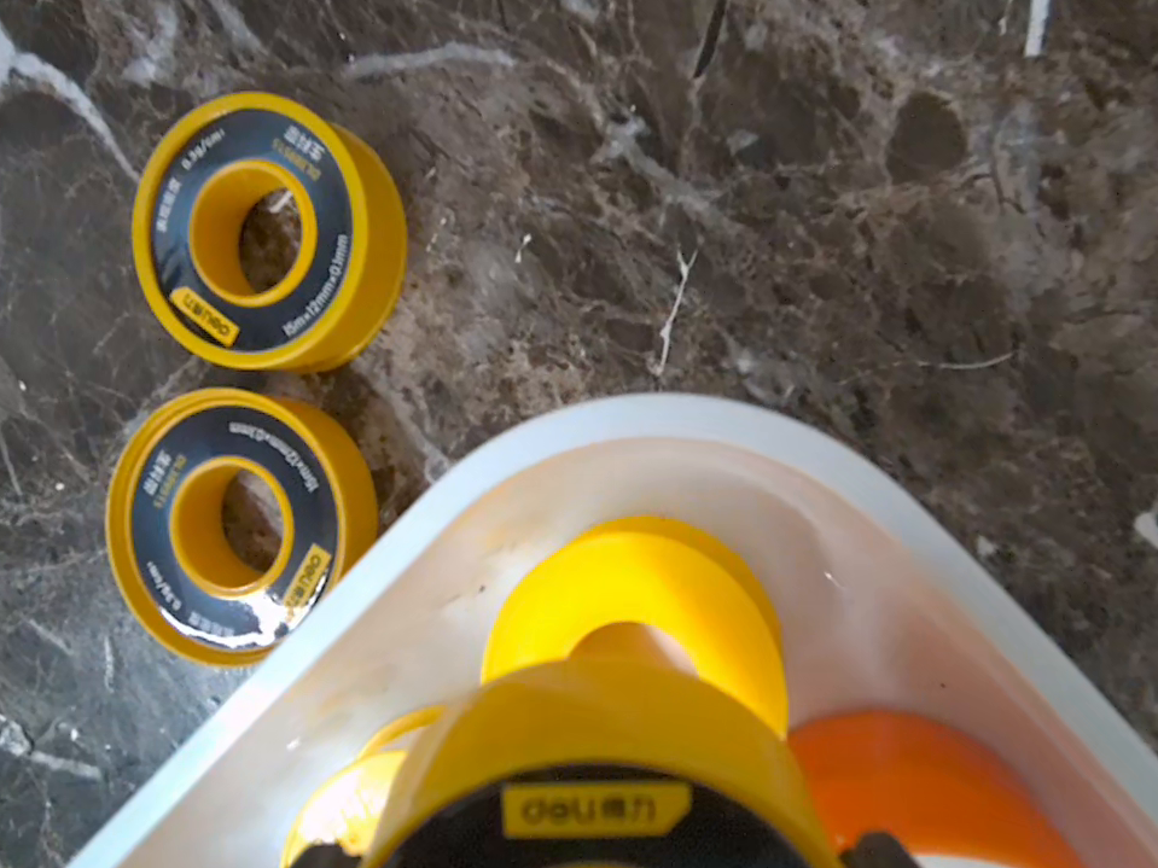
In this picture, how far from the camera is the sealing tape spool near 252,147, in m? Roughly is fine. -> 0.17 m
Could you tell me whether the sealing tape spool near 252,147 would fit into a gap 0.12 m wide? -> yes
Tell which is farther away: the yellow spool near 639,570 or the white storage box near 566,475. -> the yellow spool
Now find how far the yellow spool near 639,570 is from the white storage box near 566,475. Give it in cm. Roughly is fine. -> 3 cm
